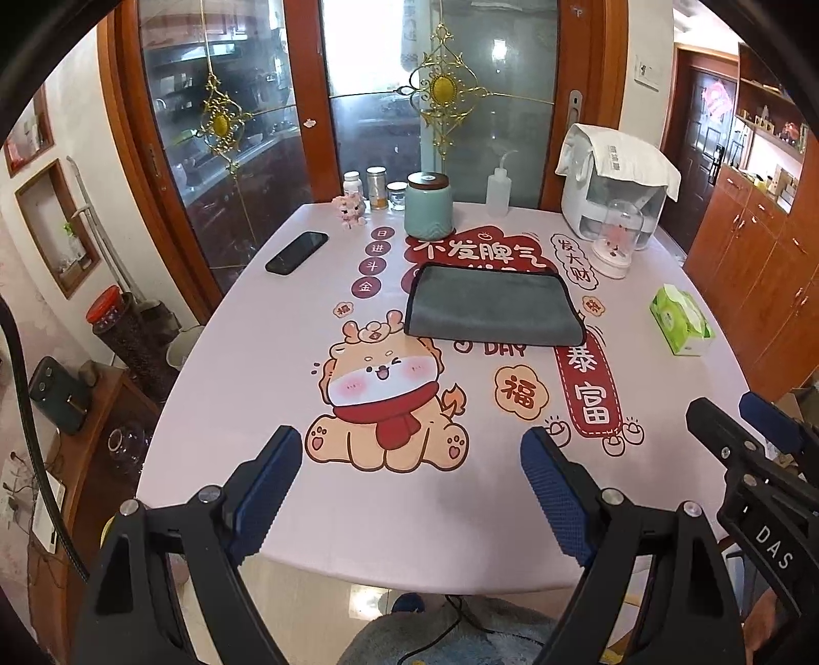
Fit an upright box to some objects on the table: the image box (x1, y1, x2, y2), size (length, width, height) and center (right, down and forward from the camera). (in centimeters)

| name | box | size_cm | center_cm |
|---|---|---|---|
| gray folded cloth | [404, 263, 586, 346] | [29.1, 17.9, 3.1] | [14.8, -5.4, 52.7] |

